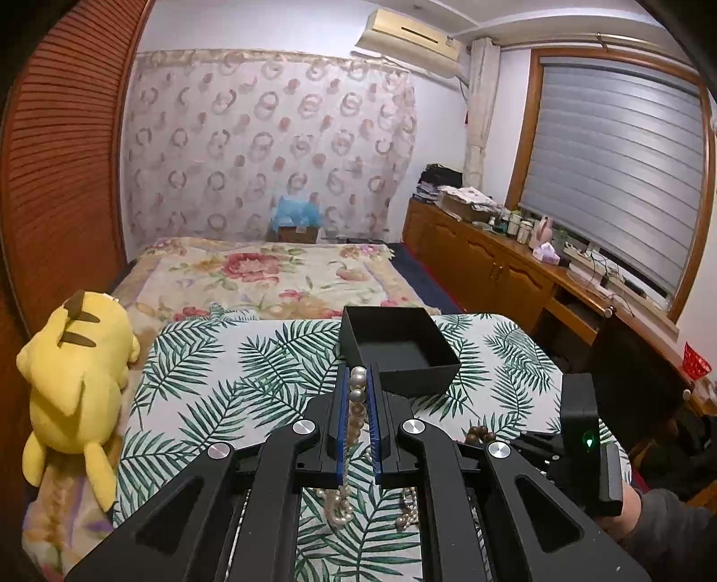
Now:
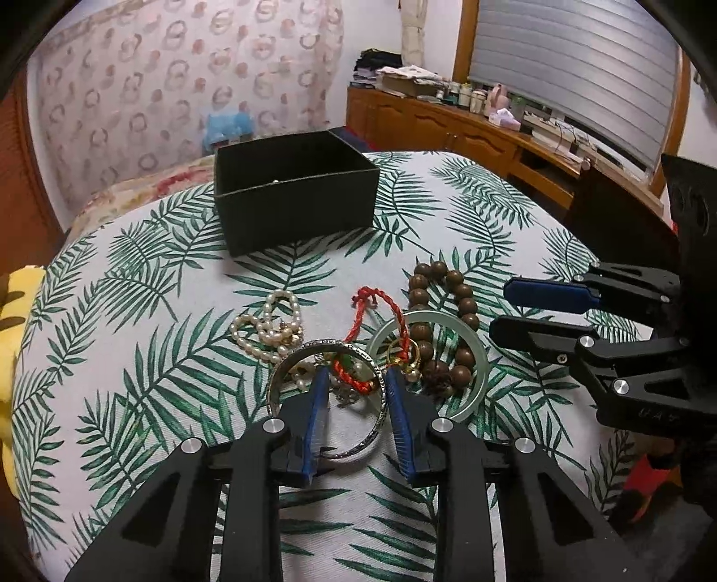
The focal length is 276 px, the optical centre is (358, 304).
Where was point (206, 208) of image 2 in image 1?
[327, 349]
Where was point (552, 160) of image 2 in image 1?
[583, 299]
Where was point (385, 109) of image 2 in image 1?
[441, 228]
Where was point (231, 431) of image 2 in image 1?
[365, 511]
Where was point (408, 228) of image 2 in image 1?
[467, 397]
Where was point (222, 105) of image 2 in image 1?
[295, 191]
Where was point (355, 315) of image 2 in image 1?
hidden
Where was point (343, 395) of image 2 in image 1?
hidden
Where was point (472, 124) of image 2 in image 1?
[518, 258]
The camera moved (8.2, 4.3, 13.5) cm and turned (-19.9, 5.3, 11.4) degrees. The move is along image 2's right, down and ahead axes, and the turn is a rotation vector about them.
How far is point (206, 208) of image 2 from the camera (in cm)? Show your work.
Same point in image 1: (327, 349)
Lens distortion: too large to triangulate
Depth by eye ≈ 24.9 cm
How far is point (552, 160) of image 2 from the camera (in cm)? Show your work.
Same point in image 1: (583, 299)
Lens distortion: too large to triangulate
Depth by eye ≈ 84.7 cm
